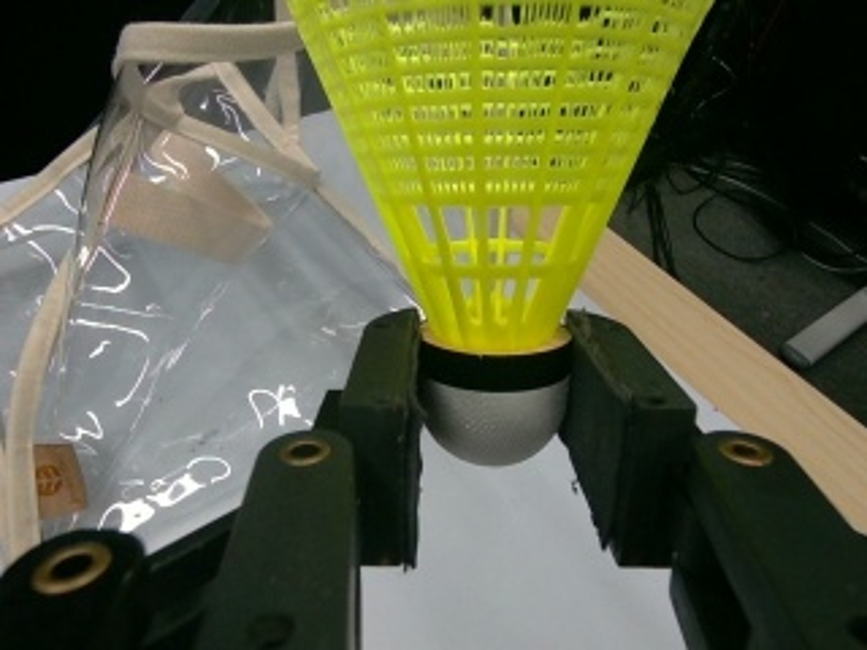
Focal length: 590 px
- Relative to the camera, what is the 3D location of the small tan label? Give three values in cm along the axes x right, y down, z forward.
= [-16.5, 6.6, 25.0]
